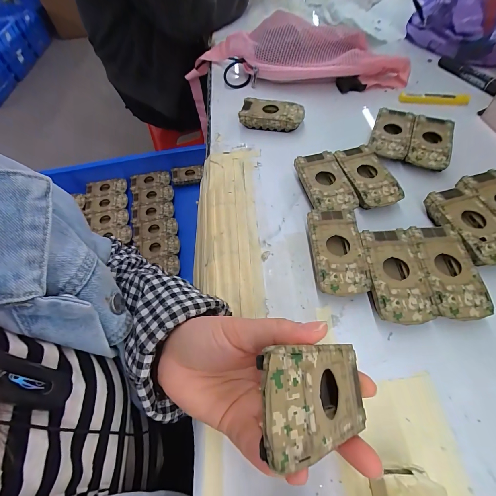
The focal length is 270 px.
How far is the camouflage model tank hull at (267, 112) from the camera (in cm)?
41.6
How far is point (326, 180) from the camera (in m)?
0.320
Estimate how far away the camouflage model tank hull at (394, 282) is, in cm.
26.7
